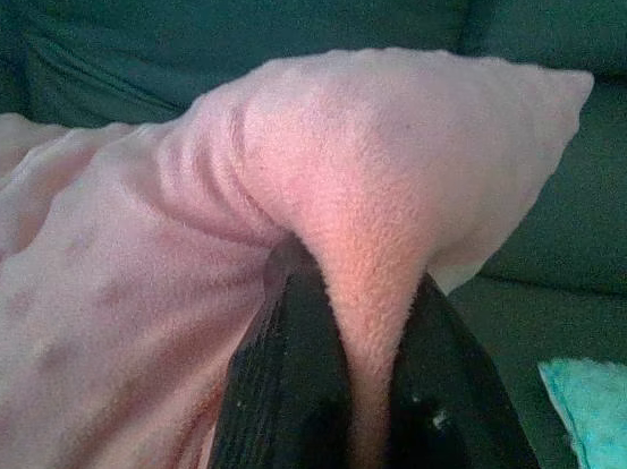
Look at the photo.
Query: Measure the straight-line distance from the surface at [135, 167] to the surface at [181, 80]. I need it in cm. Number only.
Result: 42.2
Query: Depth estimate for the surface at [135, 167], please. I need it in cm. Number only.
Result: 12.4
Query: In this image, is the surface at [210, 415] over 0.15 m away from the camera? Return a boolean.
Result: false
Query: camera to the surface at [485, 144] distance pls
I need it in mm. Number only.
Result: 94
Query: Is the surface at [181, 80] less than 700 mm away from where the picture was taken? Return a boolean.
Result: true
